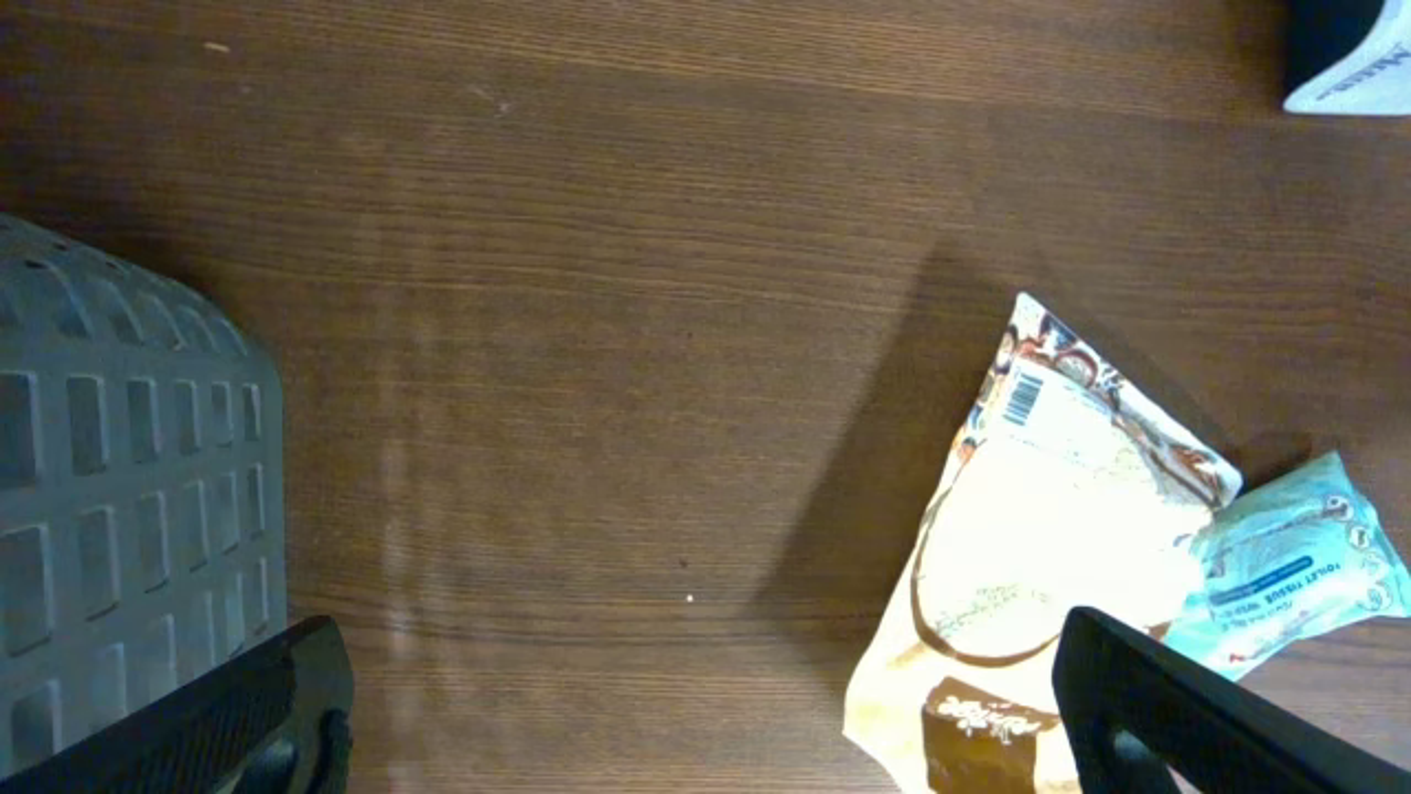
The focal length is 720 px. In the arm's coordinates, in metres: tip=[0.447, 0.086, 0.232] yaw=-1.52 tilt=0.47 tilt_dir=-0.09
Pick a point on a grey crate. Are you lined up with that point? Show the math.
Grey crate: at (139, 387)
Going straight down, the gripper lands at: (670, 473)
Offset right in the image ≈ -0.162 m
Offset up in the image ≈ 0.036 m
Image right, in the arm's axes = (cos(yaw), sin(yaw)) = (cos(-1.52), sin(-1.52)) = (0.051, -0.999)
Image up, in the arm's axes = (-sin(yaw), cos(yaw)) = (0.999, 0.051)
Move = offset right * image right + offset up * image up = -0.162 * (0.051, -0.999) + 0.036 * (0.999, 0.051) = (0.028, 0.164) m
Target = tip + move = (0.447, 0.086) + (0.028, 0.164) = (0.475, 0.250) m
Distance to move = sqrt(0.028^2 + 0.164^2) = 0.166 m
Lined up (within 0.02 m)? 0.166 >= 0.02, so no
